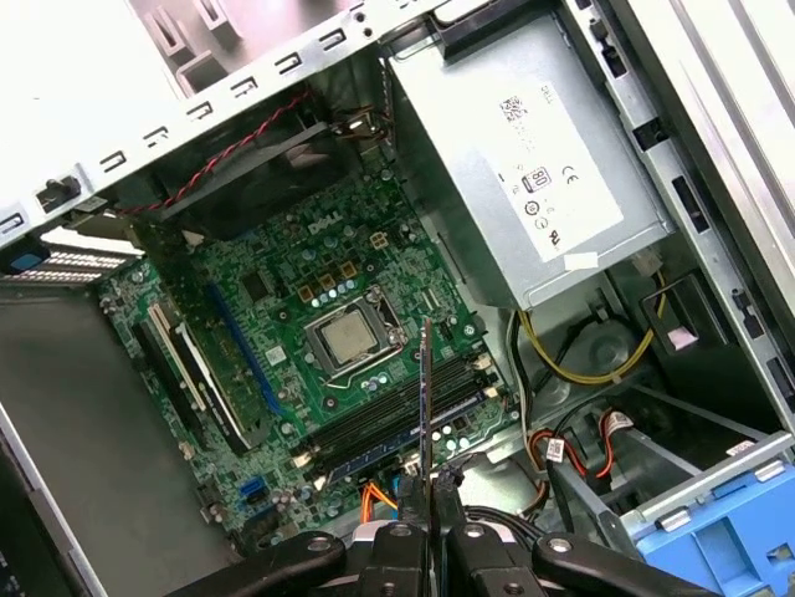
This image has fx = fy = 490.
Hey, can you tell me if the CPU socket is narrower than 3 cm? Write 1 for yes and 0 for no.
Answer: 0
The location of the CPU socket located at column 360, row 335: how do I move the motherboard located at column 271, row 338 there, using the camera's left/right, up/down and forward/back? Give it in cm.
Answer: right 6.8 cm, up 0.3 cm, back 0.6 cm
